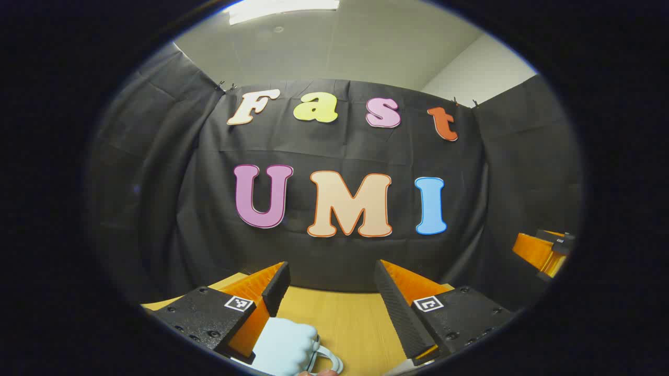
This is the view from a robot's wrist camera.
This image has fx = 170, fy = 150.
Measured from the camera, the black cloth wall located at x=339, y=156 is 0.691 meters away.
The estimated depth of pixel x=351, y=106 from the camera is 0.728 meters.
From where the picture was taken, pixel x=365, y=279 is about 0.632 meters away.
The distance between the lens and pixel x=447, y=140 is 0.719 meters.
Between the black cloth wall located at x=339, y=156 and pixel x=365, y=279, the distance is 0.620 meters.
